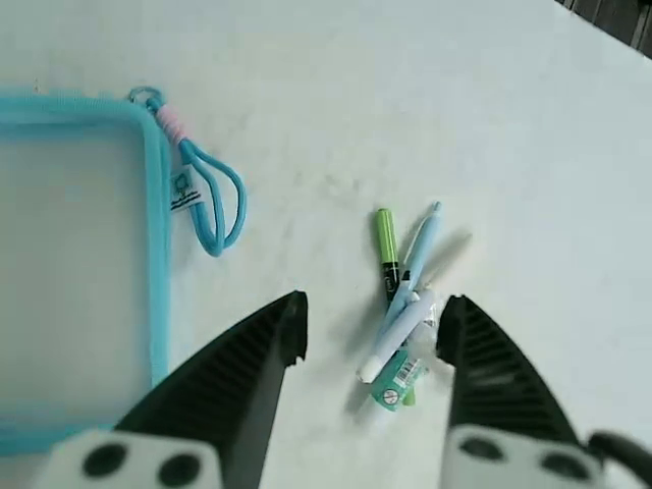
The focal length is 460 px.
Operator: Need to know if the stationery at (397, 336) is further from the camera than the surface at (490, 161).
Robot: No
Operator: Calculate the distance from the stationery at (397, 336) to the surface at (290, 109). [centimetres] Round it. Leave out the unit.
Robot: 18
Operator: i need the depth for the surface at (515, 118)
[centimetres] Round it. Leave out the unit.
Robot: 39
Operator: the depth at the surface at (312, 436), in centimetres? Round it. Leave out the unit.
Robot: 30
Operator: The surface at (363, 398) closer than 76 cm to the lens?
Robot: Yes
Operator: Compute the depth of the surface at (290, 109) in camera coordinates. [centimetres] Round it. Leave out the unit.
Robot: 34
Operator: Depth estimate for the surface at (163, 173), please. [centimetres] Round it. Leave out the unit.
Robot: 31
